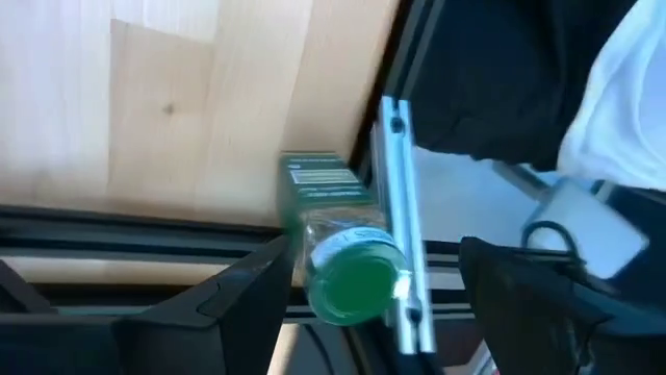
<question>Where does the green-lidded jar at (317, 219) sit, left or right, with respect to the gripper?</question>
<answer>It's left for the green-lidded jar at (317, 219).</answer>
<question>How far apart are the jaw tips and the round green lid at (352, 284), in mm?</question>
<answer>The gap is 49 mm.</answer>
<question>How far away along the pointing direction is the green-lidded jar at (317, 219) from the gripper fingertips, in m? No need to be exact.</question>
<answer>Approximately 0.06 m.</answer>
